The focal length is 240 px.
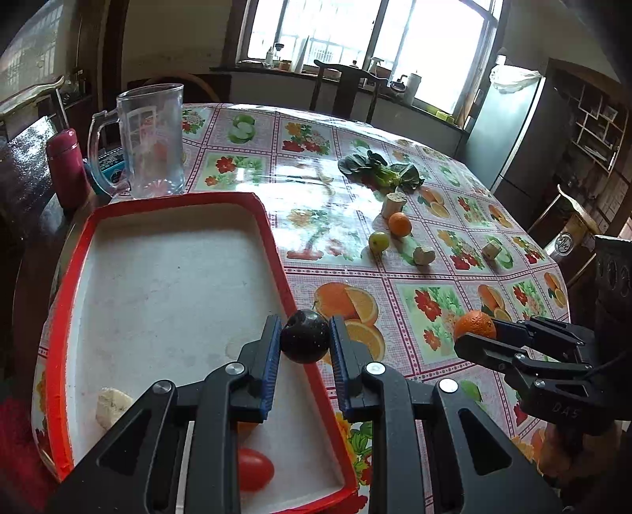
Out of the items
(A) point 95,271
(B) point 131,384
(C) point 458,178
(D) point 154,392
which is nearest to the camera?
(D) point 154,392

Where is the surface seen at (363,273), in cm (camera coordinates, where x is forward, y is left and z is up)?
(26.2, -6.6, -1.5)

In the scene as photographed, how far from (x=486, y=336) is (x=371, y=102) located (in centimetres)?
156.7

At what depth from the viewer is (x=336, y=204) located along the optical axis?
34.1 cm

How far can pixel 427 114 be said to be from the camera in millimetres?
1364

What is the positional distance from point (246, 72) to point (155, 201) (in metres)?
1.48

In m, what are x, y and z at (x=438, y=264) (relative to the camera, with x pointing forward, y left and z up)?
(0.303, -0.189, -0.007)

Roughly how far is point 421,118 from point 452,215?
145.0 centimetres

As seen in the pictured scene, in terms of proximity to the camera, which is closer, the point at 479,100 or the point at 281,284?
the point at 281,284

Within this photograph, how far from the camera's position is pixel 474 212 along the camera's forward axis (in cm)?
44.8

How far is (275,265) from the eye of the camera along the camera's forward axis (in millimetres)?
218

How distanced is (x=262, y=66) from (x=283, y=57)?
169mm

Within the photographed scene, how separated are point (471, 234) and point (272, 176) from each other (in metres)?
0.39

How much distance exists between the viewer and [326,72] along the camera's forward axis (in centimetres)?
117.8

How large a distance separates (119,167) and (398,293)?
417 millimetres

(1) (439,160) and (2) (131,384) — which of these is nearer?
(2) (131,384)

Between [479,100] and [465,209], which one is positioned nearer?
[465,209]

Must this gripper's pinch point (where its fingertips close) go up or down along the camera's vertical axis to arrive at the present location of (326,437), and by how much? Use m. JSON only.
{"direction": "down", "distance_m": 0.089}

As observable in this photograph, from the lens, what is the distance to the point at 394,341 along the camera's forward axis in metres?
0.21

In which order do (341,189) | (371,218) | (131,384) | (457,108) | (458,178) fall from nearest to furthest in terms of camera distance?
(131,384) → (371,218) → (341,189) → (458,178) → (457,108)

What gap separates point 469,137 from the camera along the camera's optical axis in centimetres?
138.6

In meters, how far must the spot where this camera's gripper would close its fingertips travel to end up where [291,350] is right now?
0.02

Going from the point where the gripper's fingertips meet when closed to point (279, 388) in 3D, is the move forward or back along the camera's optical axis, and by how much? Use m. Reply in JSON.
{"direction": "forward", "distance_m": 0.031}

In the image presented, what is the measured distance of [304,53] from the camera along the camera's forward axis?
1164mm

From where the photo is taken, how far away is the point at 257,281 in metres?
0.22

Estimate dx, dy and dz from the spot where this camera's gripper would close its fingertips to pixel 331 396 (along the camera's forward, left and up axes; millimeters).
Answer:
(35, -22, -71)

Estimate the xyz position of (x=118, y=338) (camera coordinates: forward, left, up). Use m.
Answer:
(0.150, 0.153, -0.065)
